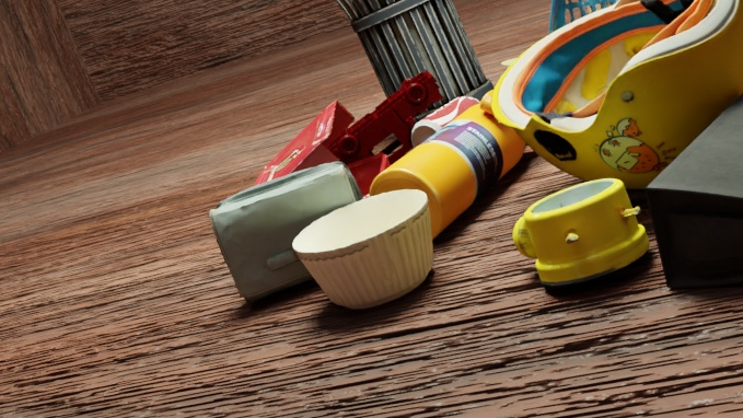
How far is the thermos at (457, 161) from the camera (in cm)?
97.5
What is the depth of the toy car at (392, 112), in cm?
121.4
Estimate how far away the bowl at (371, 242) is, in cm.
81.9
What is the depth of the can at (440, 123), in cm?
118.1
